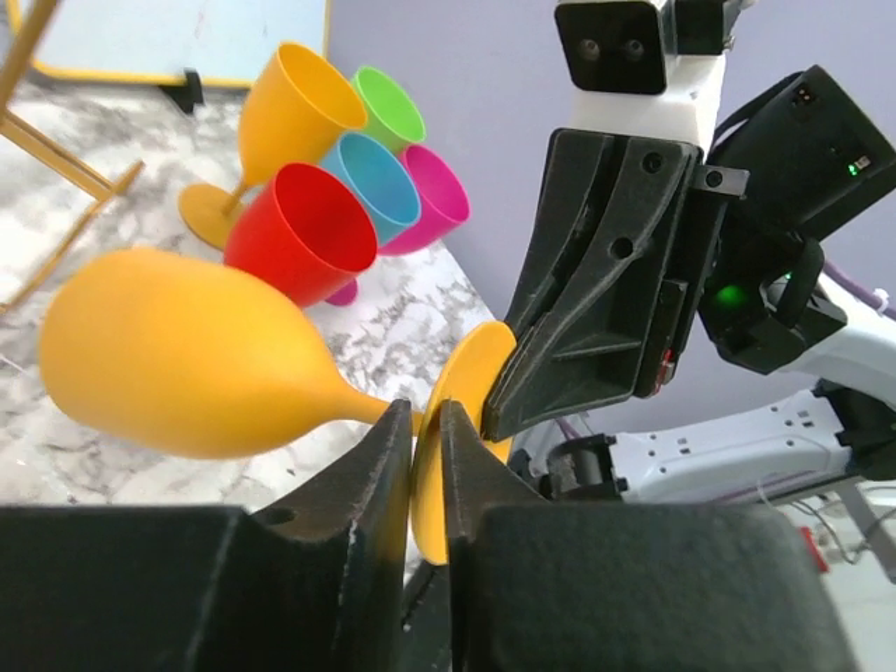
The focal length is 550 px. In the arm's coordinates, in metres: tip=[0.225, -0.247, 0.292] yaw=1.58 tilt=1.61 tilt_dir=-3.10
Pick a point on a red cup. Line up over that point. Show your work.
Red cup: pixel (275, 238)
Where the gripper would land: (71, 627)
Gap right in the picture ≈ -0.016 m, ignoring height (the point only appears right of the landing spot because of the viewpoint)
Gap up in the picture ≈ 0.178 m
Picture right, in the arm's axes = (cos(yaw), sin(yaw)) = (cos(1.58), sin(1.58)) = (-0.009, 1.000)
Picture up, in the arm's axes = (-sin(yaw), cos(yaw)) = (-1.000, -0.009)
Move = gap right × picture right + gap up × picture up = -0.016 × (-0.009, 1.000) + 0.178 × (-1.000, -0.009) = (-0.178, -0.018) m
Goal = tip + move = (0.225, -0.247) + (-0.178, -0.018) = (0.047, -0.265) m
Distance to move = √((-0.178)² + (-0.018)²) = 0.179 m
Lined up before the move (within 0.02 m)? 0.179 ≥ 0.02, so no
